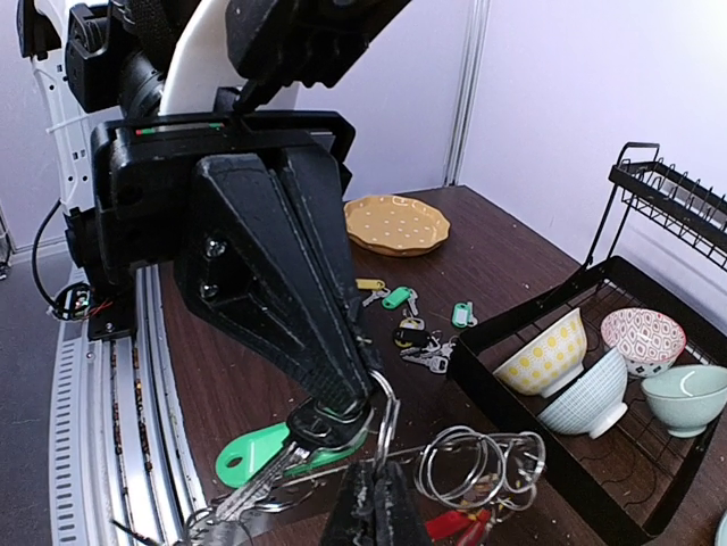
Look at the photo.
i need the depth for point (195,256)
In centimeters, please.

I'd estimate 11.6 centimeters.

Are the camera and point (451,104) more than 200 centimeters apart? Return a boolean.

False

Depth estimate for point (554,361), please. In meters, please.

Looks like 0.329 meters.

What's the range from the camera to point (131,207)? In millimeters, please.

Around 95 millimeters.

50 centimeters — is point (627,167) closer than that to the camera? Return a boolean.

True

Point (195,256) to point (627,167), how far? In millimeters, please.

It comes to 459 millimeters.

